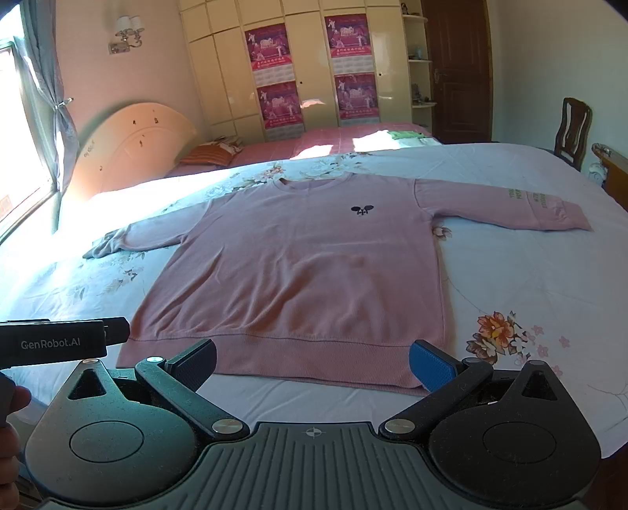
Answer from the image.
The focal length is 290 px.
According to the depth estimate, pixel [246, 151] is 2.25 meters from the camera.
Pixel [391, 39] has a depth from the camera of 2.07 meters.
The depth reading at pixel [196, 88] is 2.36 meters.
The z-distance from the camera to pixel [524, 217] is 0.47 meters.
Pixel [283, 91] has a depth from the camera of 2.46 meters.
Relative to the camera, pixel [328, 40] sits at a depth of 2.12 meters.
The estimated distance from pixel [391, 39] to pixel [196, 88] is 1.97 meters.
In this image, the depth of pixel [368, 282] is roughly 0.41 meters.
